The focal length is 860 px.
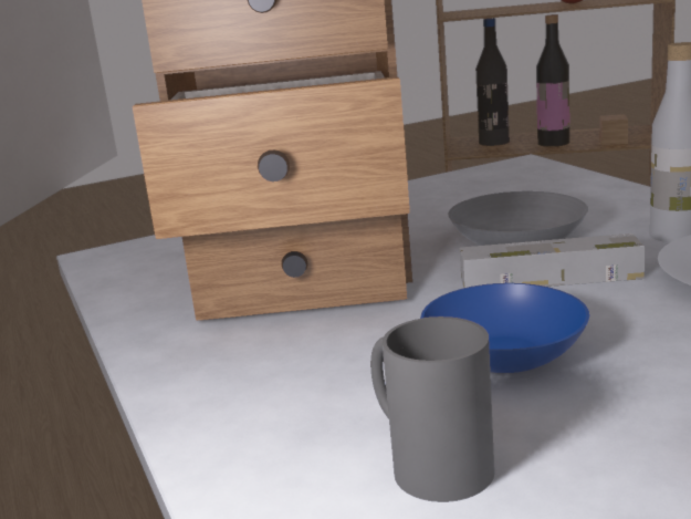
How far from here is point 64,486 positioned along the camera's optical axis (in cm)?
205.7

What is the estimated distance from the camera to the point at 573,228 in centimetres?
103.4

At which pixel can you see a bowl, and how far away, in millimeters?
(517, 217), 1151 millimeters

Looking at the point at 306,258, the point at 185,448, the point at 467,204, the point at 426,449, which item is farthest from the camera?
the point at 467,204

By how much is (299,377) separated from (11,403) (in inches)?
76.68

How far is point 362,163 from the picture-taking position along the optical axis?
2.487ft

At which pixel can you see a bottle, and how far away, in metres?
(678, 152), 1.006 metres

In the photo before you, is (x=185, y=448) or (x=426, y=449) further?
(x=185, y=448)

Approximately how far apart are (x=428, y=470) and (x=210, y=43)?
1.529 ft

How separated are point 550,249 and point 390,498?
0.428 meters

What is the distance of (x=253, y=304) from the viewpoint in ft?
3.043

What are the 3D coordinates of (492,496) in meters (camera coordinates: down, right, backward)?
(0.166, 0.103, -0.607)

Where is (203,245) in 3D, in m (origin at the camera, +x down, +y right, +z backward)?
(-0.015, -0.148, -0.903)

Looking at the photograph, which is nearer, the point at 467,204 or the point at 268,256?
the point at 268,256

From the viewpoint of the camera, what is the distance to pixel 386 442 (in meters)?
0.686

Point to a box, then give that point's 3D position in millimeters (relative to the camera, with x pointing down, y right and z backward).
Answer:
[555, 261], at (2, 229, -943)

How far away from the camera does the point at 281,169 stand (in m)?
0.729

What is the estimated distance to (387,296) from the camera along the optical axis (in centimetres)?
92.9

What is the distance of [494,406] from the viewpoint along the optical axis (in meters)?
0.722

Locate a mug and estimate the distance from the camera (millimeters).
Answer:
[437, 406], 580 millimeters

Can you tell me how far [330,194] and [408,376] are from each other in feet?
0.781
